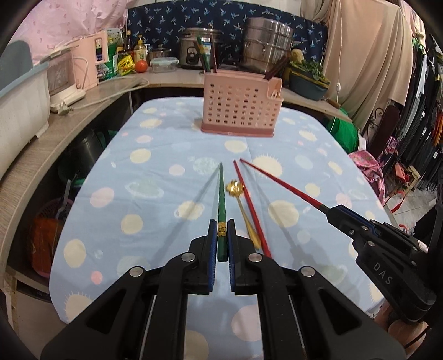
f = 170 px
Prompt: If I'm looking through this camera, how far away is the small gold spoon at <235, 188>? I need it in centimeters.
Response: It's about 27.6 centimetres away.

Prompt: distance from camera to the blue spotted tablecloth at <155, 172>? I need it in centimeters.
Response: Its depth is about 29.1 centimetres.

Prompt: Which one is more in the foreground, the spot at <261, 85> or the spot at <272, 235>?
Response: I'd say the spot at <272, 235>.

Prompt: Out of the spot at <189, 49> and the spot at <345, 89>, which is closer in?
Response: Going with the spot at <189, 49>.

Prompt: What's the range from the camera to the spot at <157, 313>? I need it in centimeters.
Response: It's about 3.9 centimetres away.

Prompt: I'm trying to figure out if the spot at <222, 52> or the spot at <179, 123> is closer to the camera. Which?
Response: The spot at <179, 123>.

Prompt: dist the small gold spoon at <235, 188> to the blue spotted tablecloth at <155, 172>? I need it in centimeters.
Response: I get 14.5 centimetres.

